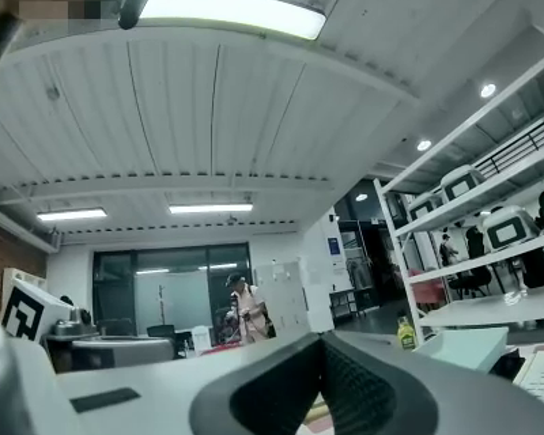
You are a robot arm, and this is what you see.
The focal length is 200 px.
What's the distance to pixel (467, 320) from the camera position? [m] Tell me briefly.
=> About 0.87 meters.
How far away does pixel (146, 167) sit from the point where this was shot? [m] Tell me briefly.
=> That's 2.71 meters.
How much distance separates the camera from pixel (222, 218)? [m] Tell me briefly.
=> Roughly 4.46 meters.
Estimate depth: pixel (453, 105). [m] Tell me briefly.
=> Maybe 3.20 meters.
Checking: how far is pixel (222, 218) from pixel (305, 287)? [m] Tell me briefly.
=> It's about 2.36 meters.
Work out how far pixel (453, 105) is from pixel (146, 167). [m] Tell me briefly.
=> My estimate is 5.98 meters.
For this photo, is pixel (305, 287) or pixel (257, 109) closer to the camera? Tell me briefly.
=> Pixel (257, 109) is nearer.
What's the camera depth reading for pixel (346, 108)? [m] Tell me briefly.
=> It's roughly 2.12 meters from the lens.
